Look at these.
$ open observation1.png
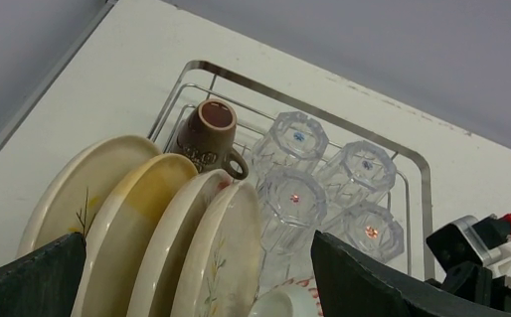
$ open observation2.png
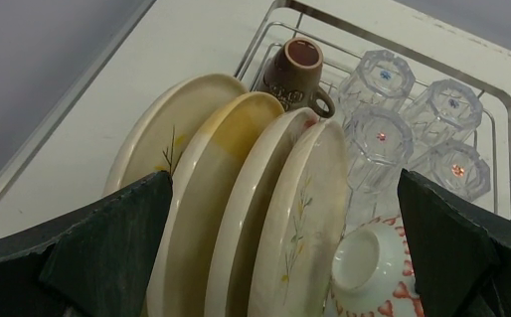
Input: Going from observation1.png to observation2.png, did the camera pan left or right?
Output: Left
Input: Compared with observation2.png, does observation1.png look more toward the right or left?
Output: Right
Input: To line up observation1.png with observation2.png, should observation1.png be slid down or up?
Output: Up
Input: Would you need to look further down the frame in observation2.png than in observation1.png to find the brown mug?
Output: No
